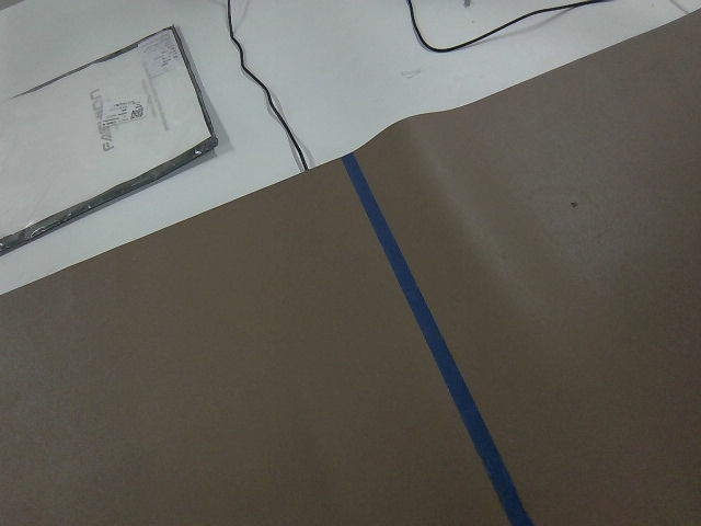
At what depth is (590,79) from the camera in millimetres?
383

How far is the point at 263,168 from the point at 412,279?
282mm

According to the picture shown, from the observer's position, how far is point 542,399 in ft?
0.91

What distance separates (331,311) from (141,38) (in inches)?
22.99

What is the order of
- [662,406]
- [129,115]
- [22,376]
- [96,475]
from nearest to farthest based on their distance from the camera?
[662,406], [96,475], [22,376], [129,115]

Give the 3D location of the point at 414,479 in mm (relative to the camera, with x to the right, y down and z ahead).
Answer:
(34, 114, 272)

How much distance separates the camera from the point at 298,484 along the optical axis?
0.28 metres

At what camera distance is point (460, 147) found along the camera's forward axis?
37.5 centimetres

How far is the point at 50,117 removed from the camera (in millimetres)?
659

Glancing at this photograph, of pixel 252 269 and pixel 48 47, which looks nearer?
pixel 252 269

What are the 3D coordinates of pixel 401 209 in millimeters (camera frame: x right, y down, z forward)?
(35, -39, 358)

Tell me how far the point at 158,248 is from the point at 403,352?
205mm

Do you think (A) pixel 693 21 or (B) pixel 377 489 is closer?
(B) pixel 377 489

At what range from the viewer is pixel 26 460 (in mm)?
322

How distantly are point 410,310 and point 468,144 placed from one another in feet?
0.46

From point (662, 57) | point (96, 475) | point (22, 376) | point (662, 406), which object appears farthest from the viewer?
point (662, 57)

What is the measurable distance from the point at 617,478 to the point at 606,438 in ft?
0.06

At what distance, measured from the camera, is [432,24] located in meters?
0.61

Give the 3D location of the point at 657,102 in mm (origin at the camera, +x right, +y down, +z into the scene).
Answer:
(218, -116, 361)

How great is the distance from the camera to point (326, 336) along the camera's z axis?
323mm

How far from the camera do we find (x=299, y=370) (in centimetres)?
31.5

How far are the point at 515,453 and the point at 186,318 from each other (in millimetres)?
225

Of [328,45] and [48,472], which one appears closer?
[48,472]
